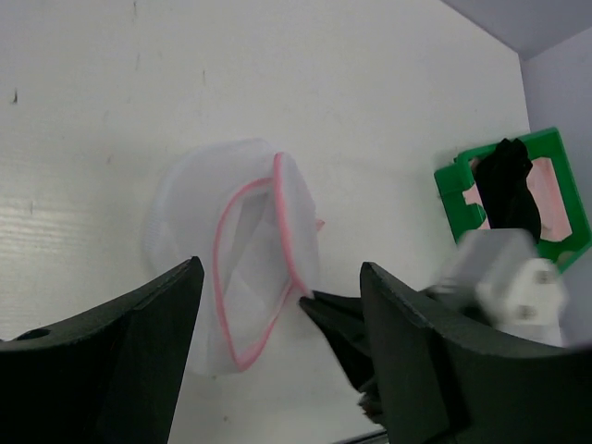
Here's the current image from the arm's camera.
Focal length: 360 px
**the camera and point (405, 163) more than 200 millimeters apart? Write 1 for yes and 0 for no.**
1

**depth of point (130, 329)
Tell me briefly.**
The z-distance from the camera to point (130, 329) is 87 millimeters.

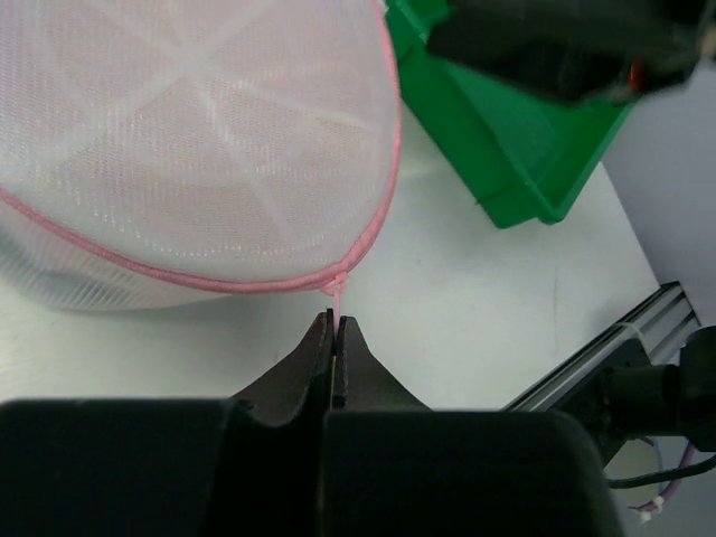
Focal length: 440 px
**the camera and point (470, 368) more than 290 millimeters apart? Write 1 for yes and 0 for no.**
1

**depth of point (548, 252)
Tell me briefly.**
The z-distance from the camera to point (548, 252) is 467 millimeters.

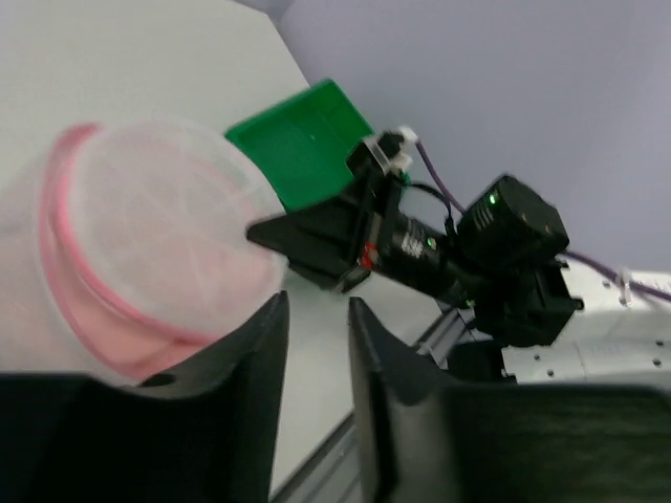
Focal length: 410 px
**the camera and point (301, 205) more than 1200 millimeters apart? Write 1 for yes and 0 for no.**
0

**depth of point (192, 95)
Tell me briefly.**
The z-distance from the camera to point (192, 95) is 547 millimeters.

